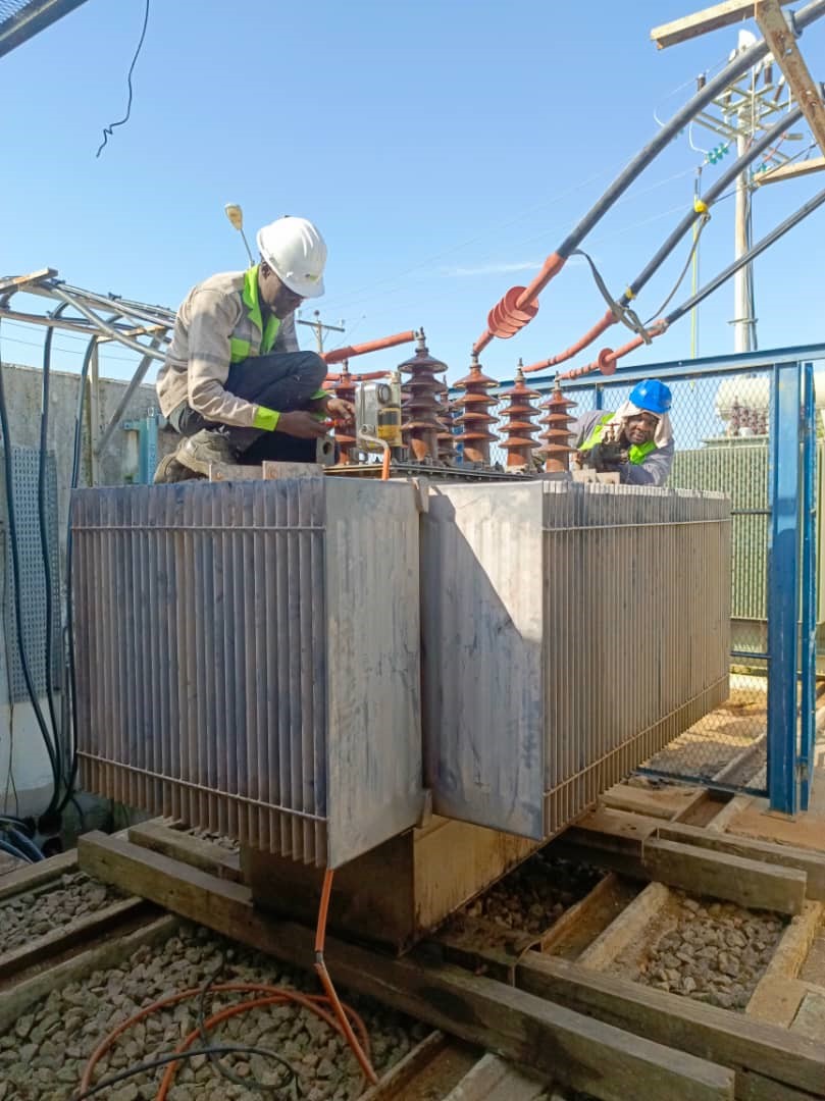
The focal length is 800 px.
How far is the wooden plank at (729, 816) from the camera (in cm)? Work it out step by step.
Edge pixels: (747, 795), (712, 831)
Actual size ≈ 22.3 cm
Size in pixels = √((747 - 712)² + (831 - 795)²) = 50 px
Depth = focal length × actual size / size in pixels = 800 × 22.3 / 50 = 356.8 cm
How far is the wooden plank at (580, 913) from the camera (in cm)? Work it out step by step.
Edge pixels: (616, 879), (542, 953)
Actual size ≈ 36.1 cm
Size in pixels = √((616 - 542)² + (953 - 879)²) = 105 px
Depth = focal length × actual size / size in pixels = 800 × 36.1 / 105 = 275.0 cm
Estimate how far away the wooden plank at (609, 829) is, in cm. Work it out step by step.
Edge pixels: (565, 834), (665, 823)
Actual size ≈ 38.8 cm
Size in pixels = √((665 - 565)² + (834 - 823)²) = 101 px
Depth = focal length × actual size / size in pixels = 800 × 38.8 / 101 = 307.3 cm
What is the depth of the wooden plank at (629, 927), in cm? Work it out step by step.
Edge pixels: (668, 888), (590, 969)
Actual size ≈ 36.4 cm
Size in pixels = √((668 - 590)² + (969 - 888)²) = 112 px
Depth = focal length × actual size / size in pixels = 800 × 36.4 / 112 = 260.0 cm
